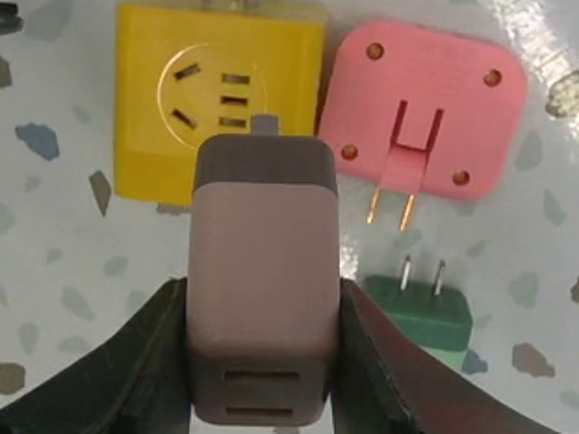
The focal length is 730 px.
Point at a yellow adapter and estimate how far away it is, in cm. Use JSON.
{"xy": [206, 63], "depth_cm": 20.5}
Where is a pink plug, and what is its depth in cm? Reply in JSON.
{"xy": [425, 102], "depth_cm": 24.5}
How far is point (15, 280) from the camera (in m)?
0.30
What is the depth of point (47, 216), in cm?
29.2
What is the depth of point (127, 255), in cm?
29.4
